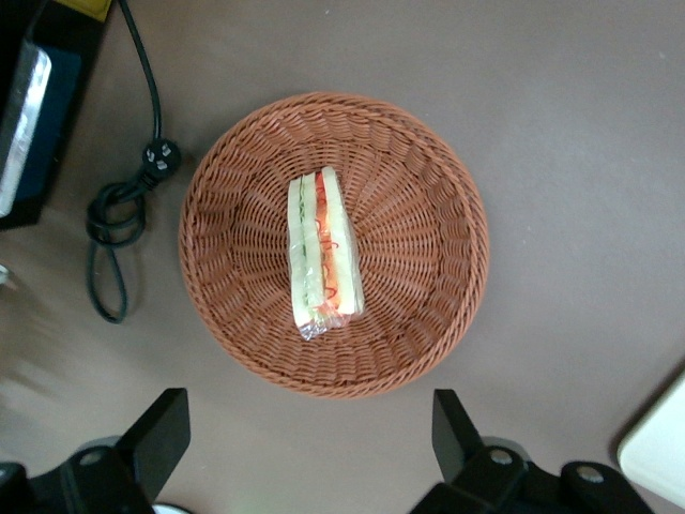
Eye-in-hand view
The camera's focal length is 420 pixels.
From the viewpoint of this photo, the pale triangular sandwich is 348 millimetres away.
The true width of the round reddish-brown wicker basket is 290 millimetres.
